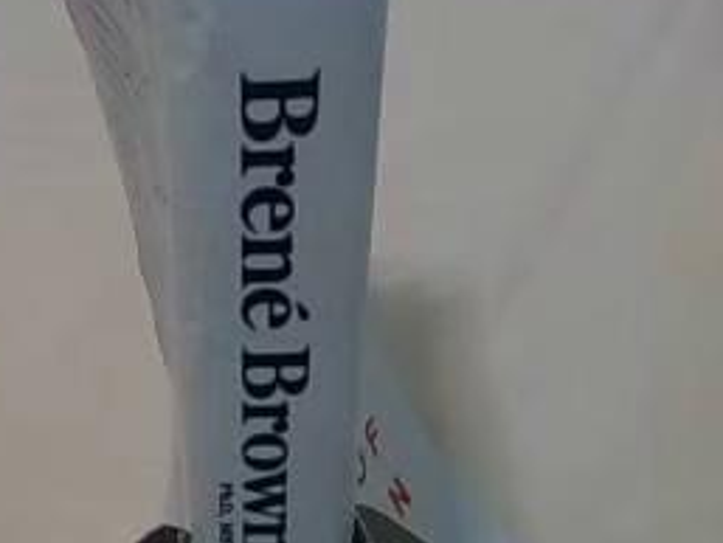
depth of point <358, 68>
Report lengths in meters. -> roughly 0.068 meters
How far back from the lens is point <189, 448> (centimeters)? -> roughly 8.0 centimeters
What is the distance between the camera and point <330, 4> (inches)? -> roughly 2.6 inches
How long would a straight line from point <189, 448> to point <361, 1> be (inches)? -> roughly 1.3 inches
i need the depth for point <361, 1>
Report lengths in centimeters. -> roughly 6.7 centimeters
